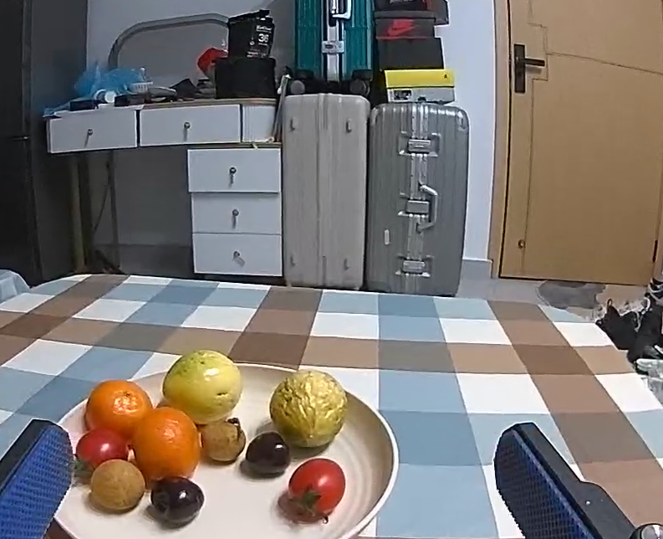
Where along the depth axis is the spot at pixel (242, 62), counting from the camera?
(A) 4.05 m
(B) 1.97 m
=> B
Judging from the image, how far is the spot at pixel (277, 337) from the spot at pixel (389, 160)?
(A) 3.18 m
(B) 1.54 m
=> B
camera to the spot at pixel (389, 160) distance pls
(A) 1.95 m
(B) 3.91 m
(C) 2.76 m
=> A
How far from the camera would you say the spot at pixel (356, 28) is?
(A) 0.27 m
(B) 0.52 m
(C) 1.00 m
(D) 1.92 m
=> D
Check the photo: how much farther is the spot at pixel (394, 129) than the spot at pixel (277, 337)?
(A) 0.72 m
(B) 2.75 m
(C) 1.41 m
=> C
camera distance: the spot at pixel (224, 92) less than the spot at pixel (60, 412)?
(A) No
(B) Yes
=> A
